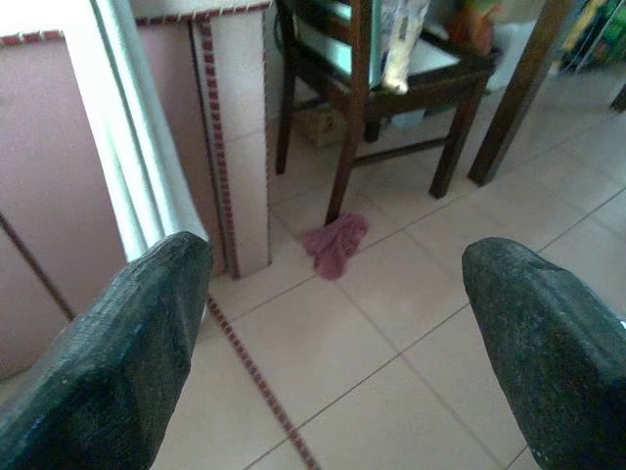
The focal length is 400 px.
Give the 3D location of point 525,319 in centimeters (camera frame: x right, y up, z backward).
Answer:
(4.0, -1.7, -7.3)

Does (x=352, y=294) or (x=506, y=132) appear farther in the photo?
(x=506, y=132)

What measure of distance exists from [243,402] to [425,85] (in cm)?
82.2

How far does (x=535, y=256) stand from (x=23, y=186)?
27.95 inches

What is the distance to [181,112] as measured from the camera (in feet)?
2.199

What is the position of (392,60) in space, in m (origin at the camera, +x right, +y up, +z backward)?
(0.170, 0.361, -0.835)

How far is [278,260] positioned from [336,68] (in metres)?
0.520

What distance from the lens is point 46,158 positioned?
581 millimetres

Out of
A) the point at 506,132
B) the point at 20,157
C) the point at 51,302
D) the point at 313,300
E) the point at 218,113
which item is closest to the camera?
the point at 20,157

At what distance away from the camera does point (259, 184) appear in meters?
0.852

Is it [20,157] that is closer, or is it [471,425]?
[20,157]

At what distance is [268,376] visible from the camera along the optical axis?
88.2 cm

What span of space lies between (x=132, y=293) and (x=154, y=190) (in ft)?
1.835

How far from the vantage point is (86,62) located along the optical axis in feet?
1.483

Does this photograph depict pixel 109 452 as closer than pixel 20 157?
Yes

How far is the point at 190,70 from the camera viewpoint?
24.59 inches

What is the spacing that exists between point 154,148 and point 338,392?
25.08 inches

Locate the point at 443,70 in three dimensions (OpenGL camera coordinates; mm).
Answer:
(316, 383, -944)

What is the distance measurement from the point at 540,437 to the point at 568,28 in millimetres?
1204

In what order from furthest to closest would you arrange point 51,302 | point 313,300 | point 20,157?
point 313,300, point 51,302, point 20,157

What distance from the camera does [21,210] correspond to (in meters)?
0.613

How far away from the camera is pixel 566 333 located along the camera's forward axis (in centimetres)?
6.3

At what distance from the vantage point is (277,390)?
86.3 cm
